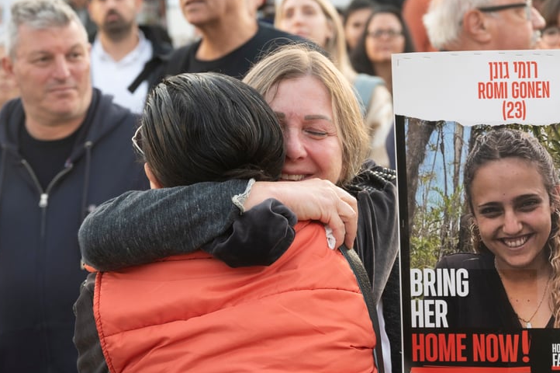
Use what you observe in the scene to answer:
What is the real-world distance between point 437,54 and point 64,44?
84.9 inches

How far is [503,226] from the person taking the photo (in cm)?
266

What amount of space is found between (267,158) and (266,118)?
0.27ft

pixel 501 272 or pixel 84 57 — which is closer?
pixel 501 272

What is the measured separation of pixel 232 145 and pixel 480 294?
0.76 m

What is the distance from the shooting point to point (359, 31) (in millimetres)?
9041

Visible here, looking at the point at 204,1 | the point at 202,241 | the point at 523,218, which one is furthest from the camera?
the point at 204,1

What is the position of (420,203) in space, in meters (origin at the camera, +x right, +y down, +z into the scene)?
(0.32, 0.04, 2.67)

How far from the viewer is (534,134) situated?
2646 millimetres

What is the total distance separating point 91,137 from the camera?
4.30 metres

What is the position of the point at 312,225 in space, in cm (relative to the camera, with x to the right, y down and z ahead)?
(6, 8, 231)

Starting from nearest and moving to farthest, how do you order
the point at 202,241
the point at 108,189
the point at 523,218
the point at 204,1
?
the point at 202,241 → the point at 523,218 → the point at 108,189 → the point at 204,1

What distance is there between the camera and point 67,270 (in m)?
4.09

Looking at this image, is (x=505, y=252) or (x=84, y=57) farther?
(x=84, y=57)

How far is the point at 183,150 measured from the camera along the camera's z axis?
2.28 metres

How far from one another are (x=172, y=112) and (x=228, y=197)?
21cm

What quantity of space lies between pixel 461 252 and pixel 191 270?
746 mm

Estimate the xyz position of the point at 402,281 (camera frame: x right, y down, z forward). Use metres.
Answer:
(0.28, 0.21, 2.66)

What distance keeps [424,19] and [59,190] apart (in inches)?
64.2

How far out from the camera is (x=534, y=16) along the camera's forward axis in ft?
14.6

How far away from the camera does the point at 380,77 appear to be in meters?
8.00

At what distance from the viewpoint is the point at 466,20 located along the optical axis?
4.42 meters

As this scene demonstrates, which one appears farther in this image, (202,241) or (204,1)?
(204,1)
